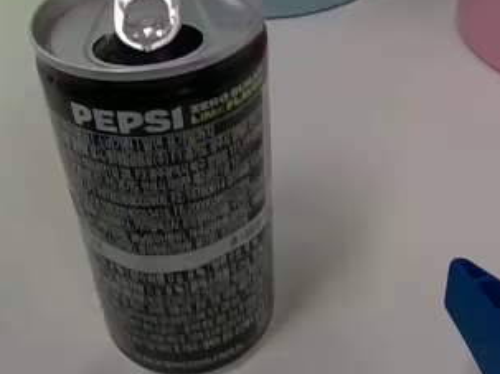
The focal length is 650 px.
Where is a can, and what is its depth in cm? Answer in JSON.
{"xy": [159, 99], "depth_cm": 12.7}
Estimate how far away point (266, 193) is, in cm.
16.2
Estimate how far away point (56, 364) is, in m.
0.188
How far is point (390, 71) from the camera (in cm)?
30.1
